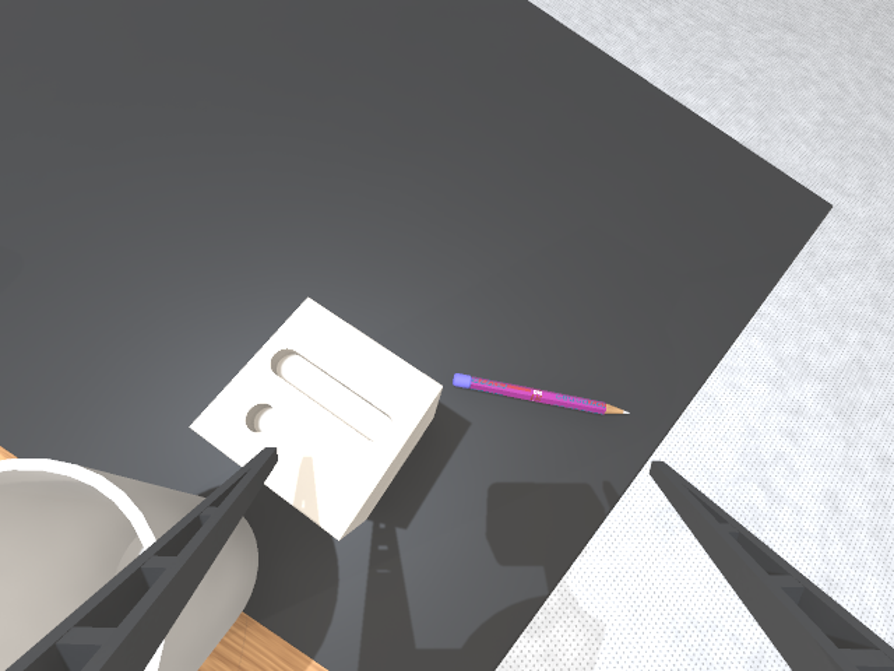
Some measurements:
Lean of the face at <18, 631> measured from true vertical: 8°
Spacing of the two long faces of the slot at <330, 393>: 1.1 cm
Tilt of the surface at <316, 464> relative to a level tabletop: 0°
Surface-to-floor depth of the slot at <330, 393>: 0.7 cm
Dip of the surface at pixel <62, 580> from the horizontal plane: 82°
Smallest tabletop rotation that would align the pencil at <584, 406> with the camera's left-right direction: 10°
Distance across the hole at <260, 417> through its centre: 1.0 cm
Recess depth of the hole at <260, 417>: 0.8 cm
